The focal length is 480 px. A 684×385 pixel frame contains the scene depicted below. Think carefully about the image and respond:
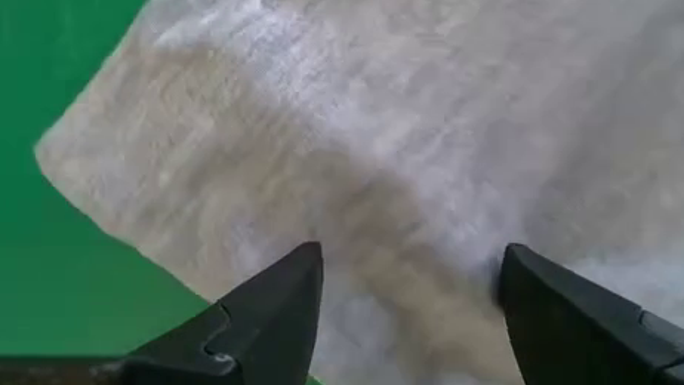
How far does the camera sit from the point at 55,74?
0.133 m

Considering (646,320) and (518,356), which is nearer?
(646,320)

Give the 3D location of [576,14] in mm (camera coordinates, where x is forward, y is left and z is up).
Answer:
(112, -56, 43)

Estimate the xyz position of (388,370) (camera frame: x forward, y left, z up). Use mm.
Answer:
(120, -12, -45)

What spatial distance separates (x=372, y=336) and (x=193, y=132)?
0.223 feet

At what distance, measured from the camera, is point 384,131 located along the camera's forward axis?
0.375 feet

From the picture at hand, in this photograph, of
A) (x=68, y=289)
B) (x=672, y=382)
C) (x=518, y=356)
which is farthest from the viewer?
(x=68, y=289)

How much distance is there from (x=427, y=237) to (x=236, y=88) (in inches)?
2.26

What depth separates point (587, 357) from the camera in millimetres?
68

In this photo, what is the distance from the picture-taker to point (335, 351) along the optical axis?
12.1 cm

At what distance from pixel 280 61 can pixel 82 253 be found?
0.077 metres

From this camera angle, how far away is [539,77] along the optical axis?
0.112 meters

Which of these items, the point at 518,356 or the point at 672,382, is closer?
the point at 672,382

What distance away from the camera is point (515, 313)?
0.304ft

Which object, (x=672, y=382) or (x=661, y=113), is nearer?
(x=672, y=382)

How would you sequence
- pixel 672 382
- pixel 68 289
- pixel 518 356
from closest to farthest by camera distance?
pixel 672 382 → pixel 518 356 → pixel 68 289

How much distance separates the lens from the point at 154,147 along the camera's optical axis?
0.123m

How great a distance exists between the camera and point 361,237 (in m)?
0.117

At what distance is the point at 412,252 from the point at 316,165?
0.031 metres

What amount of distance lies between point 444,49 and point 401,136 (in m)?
0.024

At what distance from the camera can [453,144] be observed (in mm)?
114

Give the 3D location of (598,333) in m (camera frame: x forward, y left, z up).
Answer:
(0.065, -0.035, -0.020)

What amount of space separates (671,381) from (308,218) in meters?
0.081
